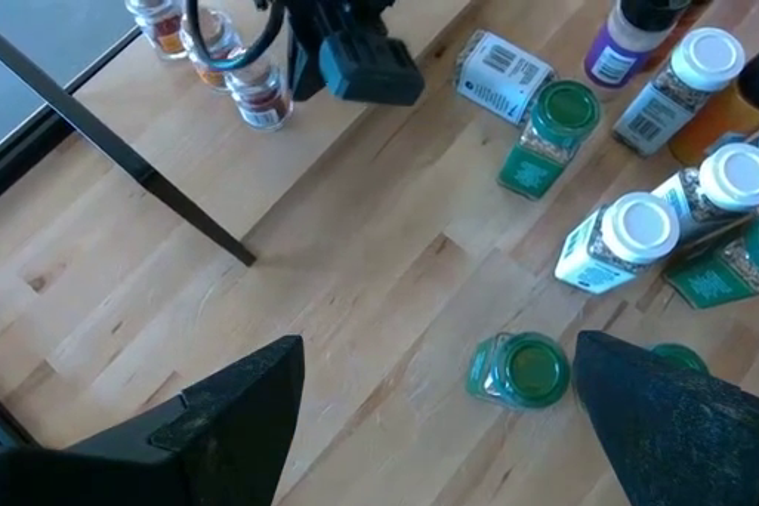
If the photo were cut vertically halfway between the white-capped spice jar @ (718, 191) and the green-lidded jar @ (567, 110), would the white-capped spice jar @ (718, 191) be on the left or right piece? Answer: right
In a Ken Burns effect going from the white-capped spice jar @ (718, 191) to the green-lidded jar @ (567, 110), does the view drift left or right? Answer: left
